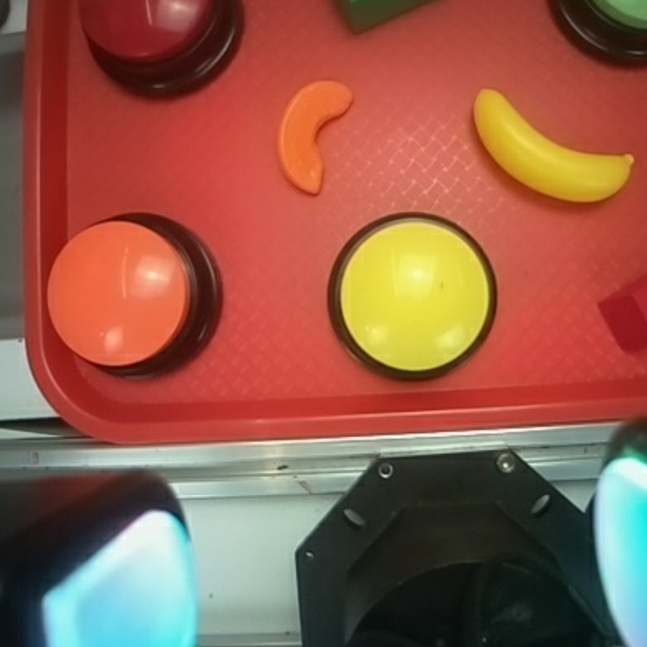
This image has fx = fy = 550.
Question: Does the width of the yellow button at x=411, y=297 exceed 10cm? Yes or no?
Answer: no

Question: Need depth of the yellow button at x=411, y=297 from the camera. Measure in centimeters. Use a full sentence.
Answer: The range from the camera to the yellow button at x=411, y=297 is 27.5cm.

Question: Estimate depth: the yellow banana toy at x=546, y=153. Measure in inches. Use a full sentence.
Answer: The distance from the camera to the yellow banana toy at x=546, y=153 is 11.3in.

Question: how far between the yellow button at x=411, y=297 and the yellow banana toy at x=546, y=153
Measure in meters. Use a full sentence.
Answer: Going straight from the yellow button at x=411, y=297 to the yellow banana toy at x=546, y=153 covers 0.106m.

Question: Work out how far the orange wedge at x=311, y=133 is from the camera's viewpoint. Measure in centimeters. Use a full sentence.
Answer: Along the camera's viewing axis, the orange wedge at x=311, y=133 is 30.0cm out.

